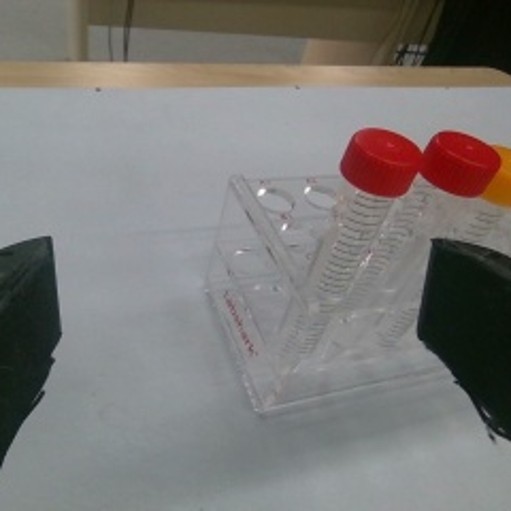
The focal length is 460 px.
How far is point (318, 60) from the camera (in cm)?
222.2
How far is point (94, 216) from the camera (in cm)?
28.5
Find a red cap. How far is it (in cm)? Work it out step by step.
Pixel: (382, 158)
Edges: (347, 146), (412, 178)
Size in the image = √((412 - 347)² + (178 - 146)²) = 72 px
Real size ≈ 2.0 cm
Distance from the camera = focal length · real size / size in the image = 460 · 2.0 / 72 = 12.8 cm
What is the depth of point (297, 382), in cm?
21.8
